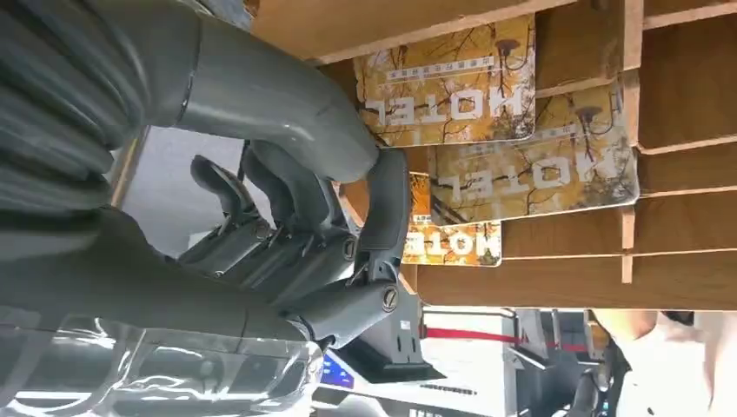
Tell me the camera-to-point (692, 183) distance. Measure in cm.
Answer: 11.2
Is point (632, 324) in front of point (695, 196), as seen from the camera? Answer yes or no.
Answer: no
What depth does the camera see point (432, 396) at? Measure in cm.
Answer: 519.0
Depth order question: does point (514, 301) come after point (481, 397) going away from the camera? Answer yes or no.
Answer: no
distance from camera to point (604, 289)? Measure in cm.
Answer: 15.7
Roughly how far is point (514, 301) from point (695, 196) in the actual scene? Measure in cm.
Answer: 7.9
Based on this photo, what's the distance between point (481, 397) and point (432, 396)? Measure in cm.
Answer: 66.6
